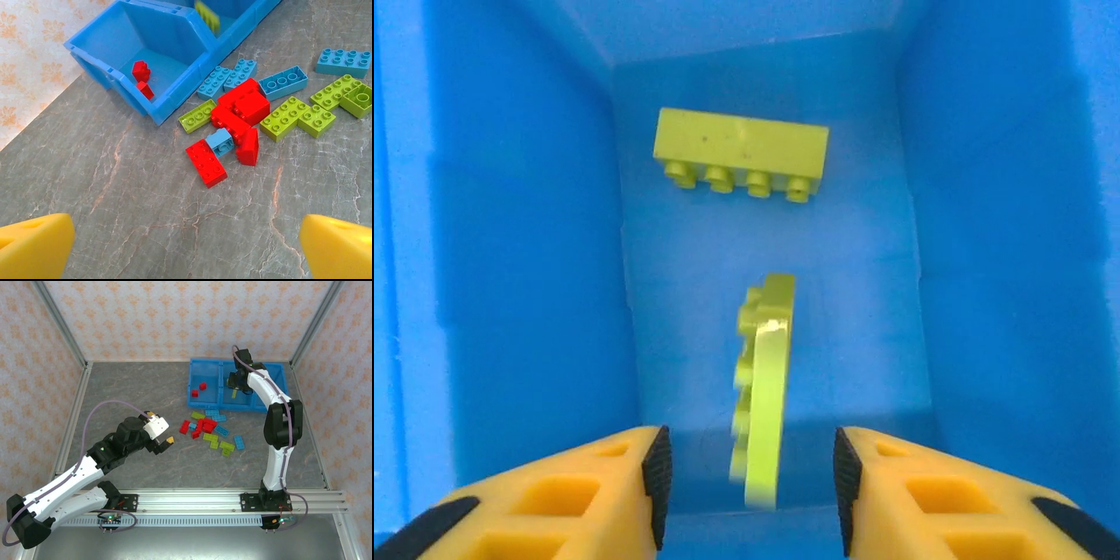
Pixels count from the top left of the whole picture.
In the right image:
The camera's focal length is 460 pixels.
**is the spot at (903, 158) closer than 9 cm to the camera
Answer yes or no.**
no

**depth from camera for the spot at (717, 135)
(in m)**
0.169 m

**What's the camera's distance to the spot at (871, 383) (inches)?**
7.6 in

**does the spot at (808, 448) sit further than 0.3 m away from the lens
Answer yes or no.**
no

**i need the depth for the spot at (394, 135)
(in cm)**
9.5 cm

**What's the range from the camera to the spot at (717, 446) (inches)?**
7.7 in

